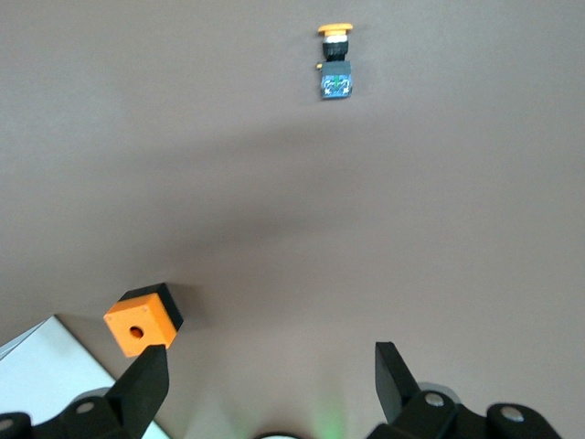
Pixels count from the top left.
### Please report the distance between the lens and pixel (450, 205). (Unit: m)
0.472

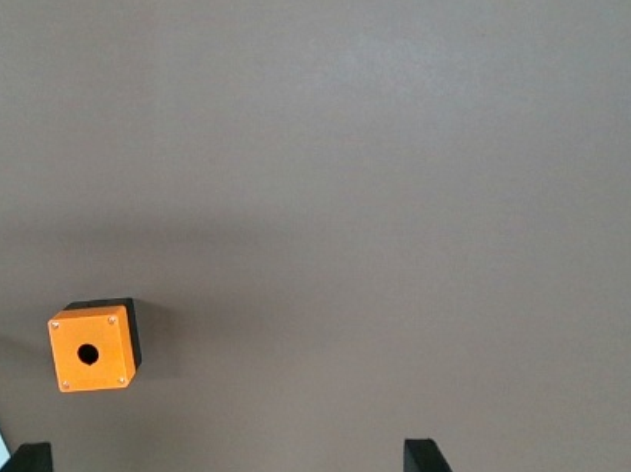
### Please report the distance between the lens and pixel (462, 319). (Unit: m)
0.654

